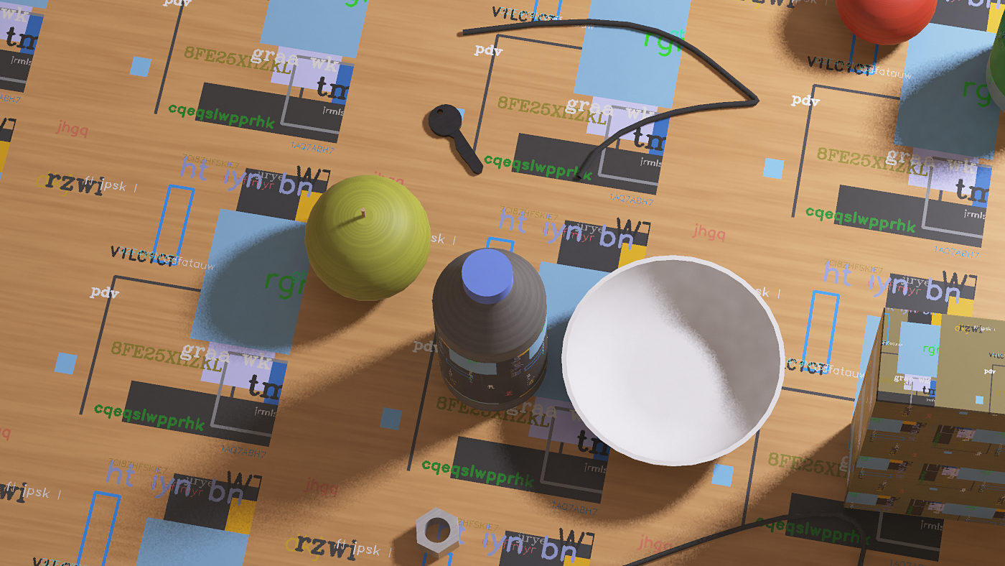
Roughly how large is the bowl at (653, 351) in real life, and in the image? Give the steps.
True span ≈ 13.8 cm
Opposite edges: (573, 314), (773, 407)
Span in the image = √((773 − 573)² + (407 − 314)²) = 221 px
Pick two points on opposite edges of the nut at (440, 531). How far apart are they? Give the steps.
True span ≈ 2.6 cm
Opposite edges: (416, 533), (458, 531)
Span in the image = √((458 − 416)² + (533 − 531)²) = 42 px
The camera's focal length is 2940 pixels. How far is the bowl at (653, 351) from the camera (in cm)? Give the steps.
Distance = focal length × true span ÷ span in the image = 2940 × 13.8 ÷ 221 = 183.6 cm
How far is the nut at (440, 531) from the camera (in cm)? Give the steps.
Distance = focal length × true span ÷ span in the image = 2940 × 2.6 ÷ 42 = 182.0 cm
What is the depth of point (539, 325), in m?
1.760
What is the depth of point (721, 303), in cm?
185.8
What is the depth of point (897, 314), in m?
1.652
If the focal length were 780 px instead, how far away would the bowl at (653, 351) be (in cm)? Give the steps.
Distance = focal length × true span ÷ span in the image = 780 × 13.8 ÷ 221 = 48.7 cm
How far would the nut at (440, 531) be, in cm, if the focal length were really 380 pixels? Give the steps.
Distance = focal length × true span ÷ span in the image = 380 × 2.6 ÷ 42 = 23.5 cm
